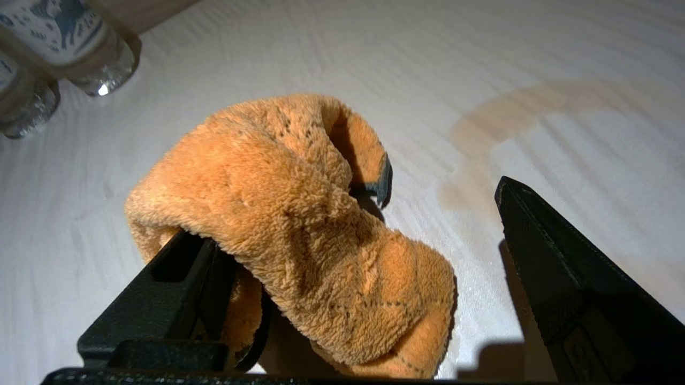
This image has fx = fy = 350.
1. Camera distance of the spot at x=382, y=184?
203 mm
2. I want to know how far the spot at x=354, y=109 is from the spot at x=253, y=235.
172 mm
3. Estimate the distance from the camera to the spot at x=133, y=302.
77 mm
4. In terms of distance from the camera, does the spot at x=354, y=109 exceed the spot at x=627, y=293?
Yes
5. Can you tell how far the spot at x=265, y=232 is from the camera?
93 mm
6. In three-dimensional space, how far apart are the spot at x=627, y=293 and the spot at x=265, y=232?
85 mm
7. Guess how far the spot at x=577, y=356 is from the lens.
82 mm
